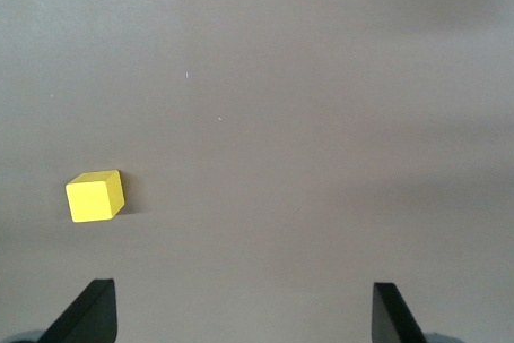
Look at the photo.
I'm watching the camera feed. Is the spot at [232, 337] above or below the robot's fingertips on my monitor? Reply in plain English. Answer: In the image, the spot at [232, 337] is below the robot's fingertips.
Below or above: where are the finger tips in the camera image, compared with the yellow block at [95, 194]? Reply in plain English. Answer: In the camera image, the finger tips are below the yellow block at [95, 194].
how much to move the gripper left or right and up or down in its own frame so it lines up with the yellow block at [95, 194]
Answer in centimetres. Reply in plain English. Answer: To line the gripper up with the yellow block at [95, 194] in its own frame, it should move 20.2 centimetres left and 5.2 centimetres down.
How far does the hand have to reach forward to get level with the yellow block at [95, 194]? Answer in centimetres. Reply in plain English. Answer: Along where the gripper points, the separation between its tips and the yellow block at [95, 194] is 35.2 centimetres.
